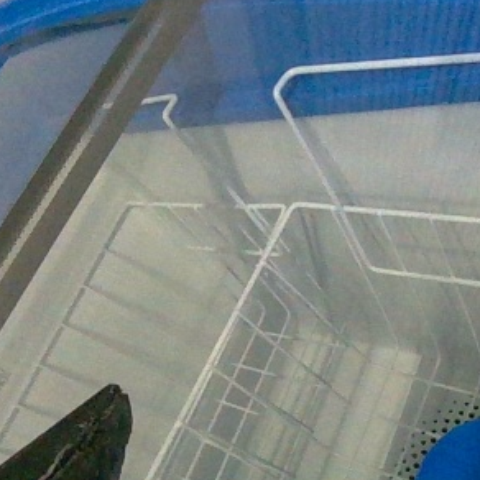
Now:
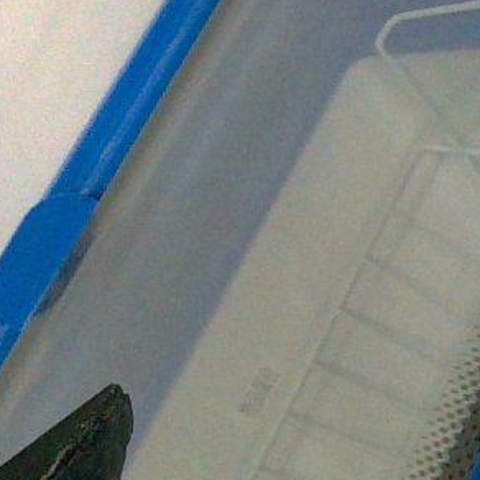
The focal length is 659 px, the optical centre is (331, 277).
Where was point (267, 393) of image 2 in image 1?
[0, 388]
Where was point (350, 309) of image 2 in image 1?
[73, 324]
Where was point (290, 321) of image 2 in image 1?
[19, 331]
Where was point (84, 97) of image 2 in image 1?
out of view
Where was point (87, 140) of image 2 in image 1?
out of view
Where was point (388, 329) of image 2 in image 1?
[109, 340]
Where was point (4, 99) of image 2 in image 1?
out of view
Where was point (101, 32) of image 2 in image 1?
out of view
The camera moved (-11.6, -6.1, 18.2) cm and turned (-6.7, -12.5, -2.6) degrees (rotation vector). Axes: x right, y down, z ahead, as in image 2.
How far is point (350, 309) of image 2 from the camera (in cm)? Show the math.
Match in image 1: (73, 324)
Lens distortion: small
With the camera's turn undone = (73, 324) rotated by (6.7, 12.5, 2.6) degrees = (228, 238)
Shift in x = 228 - 350 = -122 px
Pixels from centre = 228 - 331 = -103 px
Depth = (focal length * move right - pixels from centre * move ahead) / shift = (659 * (-11.6) - (-103) * 18.2) / (-122) = (-7644.4 - (-1874.6)) / (-122) = -5769.8 / (-122) = 47.3 cm
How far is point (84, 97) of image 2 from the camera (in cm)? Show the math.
Match in image 1: out of view, so can't triangulate
Depth by eye ≈ 40.8 cm
